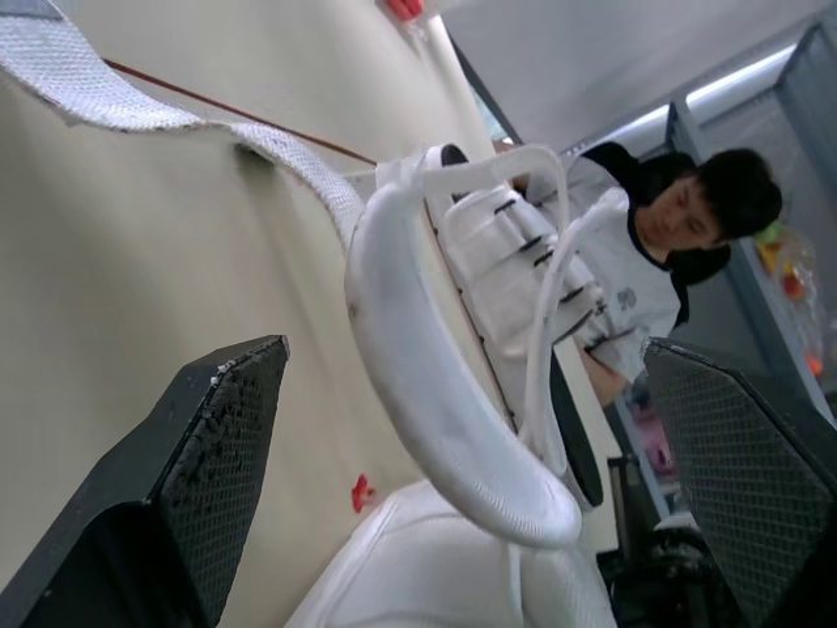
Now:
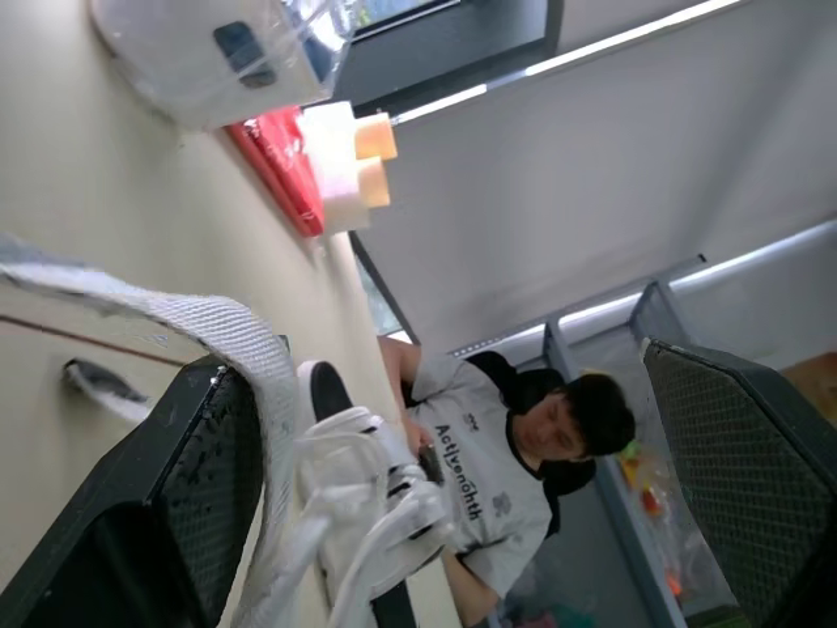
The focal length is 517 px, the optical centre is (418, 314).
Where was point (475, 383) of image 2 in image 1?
[592, 180]
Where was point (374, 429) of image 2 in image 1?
[513, 203]
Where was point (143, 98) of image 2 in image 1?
out of view
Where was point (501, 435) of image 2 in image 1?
[623, 231]
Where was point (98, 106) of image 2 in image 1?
out of view
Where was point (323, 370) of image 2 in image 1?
[452, 151]
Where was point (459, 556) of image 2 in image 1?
[587, 349]
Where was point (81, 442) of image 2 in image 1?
[261, 206]
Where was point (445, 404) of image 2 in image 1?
[561, 206]
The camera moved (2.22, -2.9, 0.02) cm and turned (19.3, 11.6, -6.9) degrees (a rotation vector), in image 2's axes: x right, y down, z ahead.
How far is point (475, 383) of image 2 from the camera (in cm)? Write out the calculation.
In image 1: (592, 180)
Lens distortion: small
Corrected for the turn = (592, 180) rotated by (-19.3, -11.6, 6.9) degrees = (482, 374)
Shift in y = 374 - 383 = -9 px, too small to triangulate
Depth by eye ~ 129.5 cm
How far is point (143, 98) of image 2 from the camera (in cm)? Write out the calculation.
In image 1: out of view, so can't triangulate
Depth by eye ~ 28.6 cm
